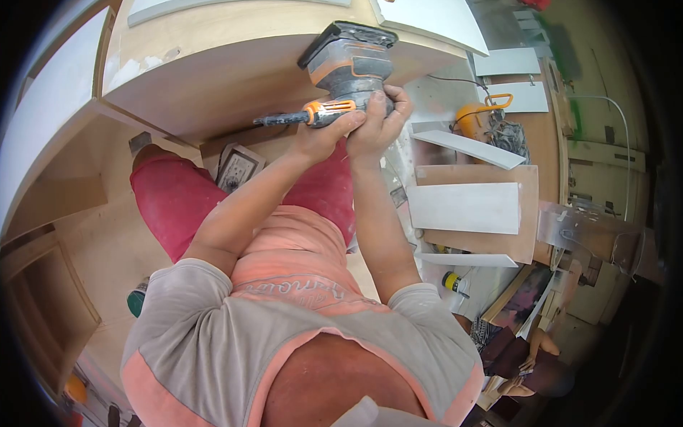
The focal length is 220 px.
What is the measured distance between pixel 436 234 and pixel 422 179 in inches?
16.73

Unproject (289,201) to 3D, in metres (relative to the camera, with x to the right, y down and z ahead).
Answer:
(-0.124, -0.030, 0.518)

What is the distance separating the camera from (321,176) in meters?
0.53

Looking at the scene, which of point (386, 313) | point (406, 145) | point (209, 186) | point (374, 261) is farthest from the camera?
point (406, 145)

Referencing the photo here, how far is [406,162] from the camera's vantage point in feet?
4.71

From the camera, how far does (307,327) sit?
190 millimetres

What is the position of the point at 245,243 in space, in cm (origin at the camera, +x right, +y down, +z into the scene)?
(-14.9, 4.6, 31.9)

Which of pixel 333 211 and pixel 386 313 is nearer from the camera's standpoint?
pixel 386 313

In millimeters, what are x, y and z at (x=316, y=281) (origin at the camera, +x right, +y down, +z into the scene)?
(-37, 100, 313)

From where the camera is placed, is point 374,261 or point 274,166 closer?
point 274,166

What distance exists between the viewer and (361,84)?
0.767ft

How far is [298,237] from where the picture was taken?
403 mm

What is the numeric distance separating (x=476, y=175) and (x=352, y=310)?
3.949 ft

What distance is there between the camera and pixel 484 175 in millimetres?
1062

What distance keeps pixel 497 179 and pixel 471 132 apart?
1.817ft

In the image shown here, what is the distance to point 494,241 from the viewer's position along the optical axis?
1.16 m

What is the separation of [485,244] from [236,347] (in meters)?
1.50

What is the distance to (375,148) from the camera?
10.47 inches

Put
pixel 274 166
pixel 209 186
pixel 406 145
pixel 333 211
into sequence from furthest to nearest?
pixel 406 145 → pixel 333 211 → pixel 209 186 → pixel 274 166

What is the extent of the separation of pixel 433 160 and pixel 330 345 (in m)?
1.60

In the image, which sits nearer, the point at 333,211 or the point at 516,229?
the point at 333,211

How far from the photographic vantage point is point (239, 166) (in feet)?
1.90

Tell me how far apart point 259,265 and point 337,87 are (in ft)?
0.88
